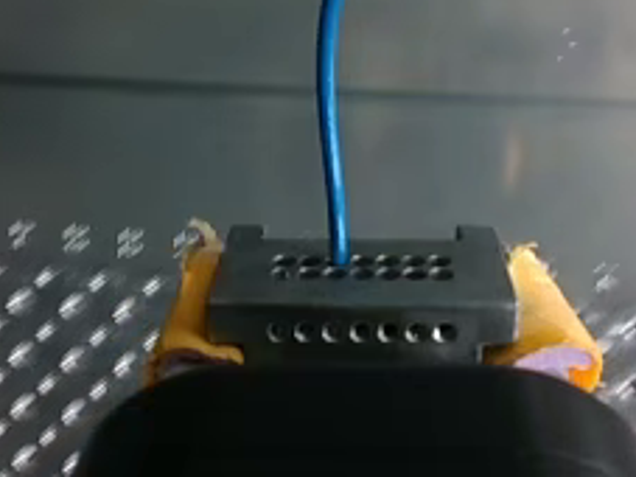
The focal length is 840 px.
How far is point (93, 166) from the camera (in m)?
0.29
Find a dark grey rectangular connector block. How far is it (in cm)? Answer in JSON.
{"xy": [416, 304], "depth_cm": 10.6}
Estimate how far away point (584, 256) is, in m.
0.27
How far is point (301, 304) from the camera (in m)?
0.11
